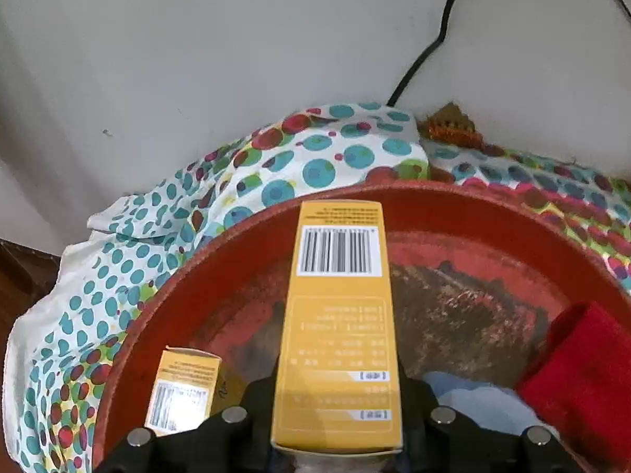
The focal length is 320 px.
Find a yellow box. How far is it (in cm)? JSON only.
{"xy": [337, 390], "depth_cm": 7.3}
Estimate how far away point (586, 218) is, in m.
0.23
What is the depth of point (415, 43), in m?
0.24
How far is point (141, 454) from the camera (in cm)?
5.7
